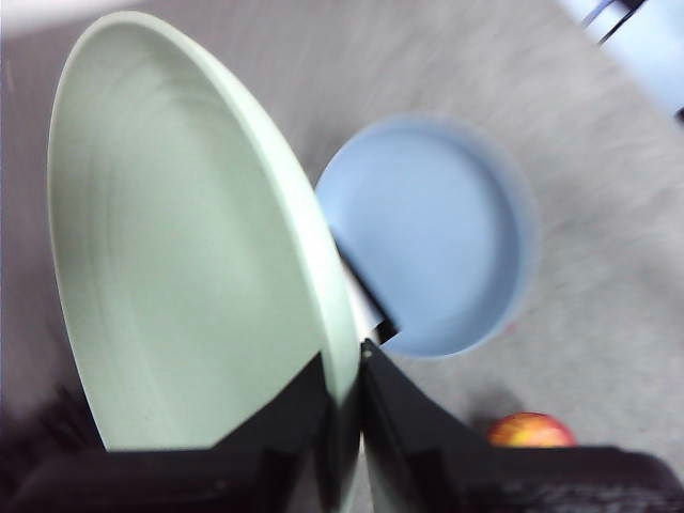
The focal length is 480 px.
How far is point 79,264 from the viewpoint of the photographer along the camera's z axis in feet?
0.733

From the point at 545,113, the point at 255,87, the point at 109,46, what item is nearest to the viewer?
the point at 109,46

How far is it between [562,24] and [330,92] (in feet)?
1.373

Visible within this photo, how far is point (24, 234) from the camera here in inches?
16.58

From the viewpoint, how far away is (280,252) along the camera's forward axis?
149 millimetres

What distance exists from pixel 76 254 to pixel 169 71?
113mm

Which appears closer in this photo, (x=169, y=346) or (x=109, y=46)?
(x=109, y=46)

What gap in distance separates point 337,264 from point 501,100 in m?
0.613

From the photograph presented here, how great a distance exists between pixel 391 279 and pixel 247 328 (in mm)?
266

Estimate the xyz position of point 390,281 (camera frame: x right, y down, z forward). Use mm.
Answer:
(36, 21, 428)

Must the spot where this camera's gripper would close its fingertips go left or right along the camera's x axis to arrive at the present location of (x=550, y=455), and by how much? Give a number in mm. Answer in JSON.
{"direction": "right", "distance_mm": 23}

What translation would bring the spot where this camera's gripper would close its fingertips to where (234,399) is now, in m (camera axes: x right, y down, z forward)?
(-0.043, 0.027, 0.050)

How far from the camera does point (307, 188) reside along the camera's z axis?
0.359 feet

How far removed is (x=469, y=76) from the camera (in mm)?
646

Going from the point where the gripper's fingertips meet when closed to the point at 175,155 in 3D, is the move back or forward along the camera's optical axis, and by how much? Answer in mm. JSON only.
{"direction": "forward", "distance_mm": 38}

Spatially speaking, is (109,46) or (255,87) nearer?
(109,46)

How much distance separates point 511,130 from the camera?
62.9 centimetres

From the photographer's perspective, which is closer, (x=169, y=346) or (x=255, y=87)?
(x=169, y=346)

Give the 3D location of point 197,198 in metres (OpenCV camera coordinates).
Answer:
(-0.054, -0.021, 0.171)

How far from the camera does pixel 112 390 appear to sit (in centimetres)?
22.2

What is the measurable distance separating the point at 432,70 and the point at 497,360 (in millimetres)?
376

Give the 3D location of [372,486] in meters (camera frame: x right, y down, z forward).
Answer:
(0.005, 0.049, 0.104)

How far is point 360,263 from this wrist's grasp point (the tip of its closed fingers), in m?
0.299

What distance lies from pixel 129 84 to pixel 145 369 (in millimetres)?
122

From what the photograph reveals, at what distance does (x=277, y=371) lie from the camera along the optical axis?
16.4 cm

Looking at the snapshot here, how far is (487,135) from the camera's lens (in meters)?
0.615

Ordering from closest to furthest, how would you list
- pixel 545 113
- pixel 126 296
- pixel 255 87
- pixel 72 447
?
pixel 126 296, pixel 72 447, pixel 255 87, pixel 545 113
